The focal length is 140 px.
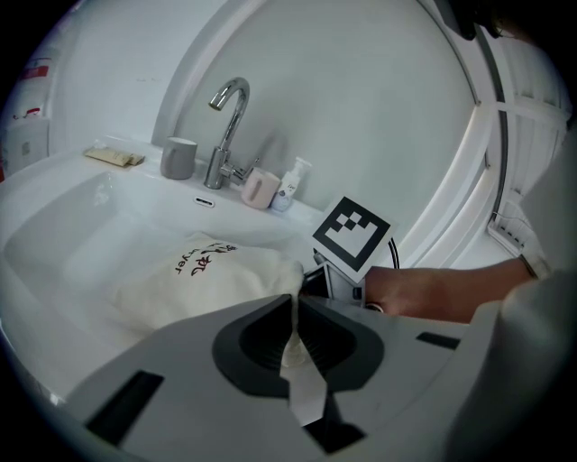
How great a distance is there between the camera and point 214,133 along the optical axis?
41.0cm

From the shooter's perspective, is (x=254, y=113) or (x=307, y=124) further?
(x=307, y=124)

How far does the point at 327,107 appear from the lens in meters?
0.43

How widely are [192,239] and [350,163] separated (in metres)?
0.69

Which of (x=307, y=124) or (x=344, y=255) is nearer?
(x=344, y=255)

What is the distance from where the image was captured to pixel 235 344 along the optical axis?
0.04 metres

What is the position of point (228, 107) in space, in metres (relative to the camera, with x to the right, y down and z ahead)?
(-0.231, -0.444, 0.373)

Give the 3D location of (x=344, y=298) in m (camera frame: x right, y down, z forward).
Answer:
(0.044, 0.058, 0.102)

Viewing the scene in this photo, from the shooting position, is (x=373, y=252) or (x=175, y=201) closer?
(x=373, y=252)

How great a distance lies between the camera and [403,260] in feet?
3.17

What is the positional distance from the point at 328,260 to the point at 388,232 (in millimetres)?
55

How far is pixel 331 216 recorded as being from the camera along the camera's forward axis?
0.12 metres

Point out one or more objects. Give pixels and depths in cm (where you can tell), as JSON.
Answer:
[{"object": "bag", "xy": [197, 276]}, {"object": "grey cup", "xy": [178, 159], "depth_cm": 24.6}, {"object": "white strip", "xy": [301, 380]}, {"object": "chrome faucet", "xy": [215, 168], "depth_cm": 30.5}]

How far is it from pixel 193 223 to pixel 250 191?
0.17m

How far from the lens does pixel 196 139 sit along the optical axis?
0.40m

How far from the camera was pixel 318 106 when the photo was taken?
42.6 centimetres

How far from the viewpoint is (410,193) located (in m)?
0.75

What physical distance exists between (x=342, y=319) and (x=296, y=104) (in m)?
0.63
